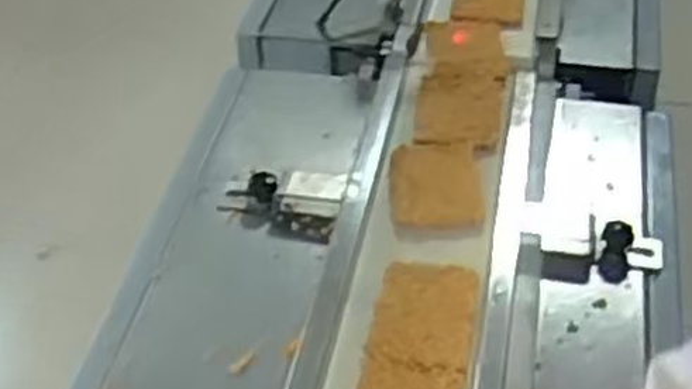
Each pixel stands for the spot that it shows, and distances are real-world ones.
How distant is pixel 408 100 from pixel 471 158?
0.075 meters

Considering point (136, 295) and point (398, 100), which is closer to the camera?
point (136, 295)

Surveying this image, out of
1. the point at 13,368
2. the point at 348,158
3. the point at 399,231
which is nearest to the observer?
the point at 399,231

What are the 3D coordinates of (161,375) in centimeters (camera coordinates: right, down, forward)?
(-12.2, 12.0, 67.9)

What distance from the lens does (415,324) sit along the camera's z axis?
69.4cm

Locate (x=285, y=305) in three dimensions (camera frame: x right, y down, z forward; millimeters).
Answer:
(-42, 77, 716)

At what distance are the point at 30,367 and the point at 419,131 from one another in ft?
3.468

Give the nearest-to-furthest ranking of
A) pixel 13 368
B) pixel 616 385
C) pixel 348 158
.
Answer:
pixel 616 385
pixel 348 158
pixel 13 368

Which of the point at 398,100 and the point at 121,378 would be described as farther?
the point at 398,100

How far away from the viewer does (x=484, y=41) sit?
0.923 meters

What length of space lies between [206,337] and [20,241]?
3.779 ft

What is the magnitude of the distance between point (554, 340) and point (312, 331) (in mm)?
163

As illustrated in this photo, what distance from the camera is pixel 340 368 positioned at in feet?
2.204

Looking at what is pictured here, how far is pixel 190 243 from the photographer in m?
0.770

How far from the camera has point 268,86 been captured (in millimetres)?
891

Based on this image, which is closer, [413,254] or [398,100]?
[413,254]

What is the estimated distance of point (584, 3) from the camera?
0.955 metres

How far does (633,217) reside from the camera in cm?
76.3

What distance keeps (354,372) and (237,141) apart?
0.249 metres

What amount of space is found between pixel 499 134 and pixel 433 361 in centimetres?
23.9

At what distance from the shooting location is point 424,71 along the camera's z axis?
0.885 meters

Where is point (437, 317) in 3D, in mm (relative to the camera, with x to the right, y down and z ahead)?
(62, 84, 698)

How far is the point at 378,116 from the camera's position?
83.4 centimetres
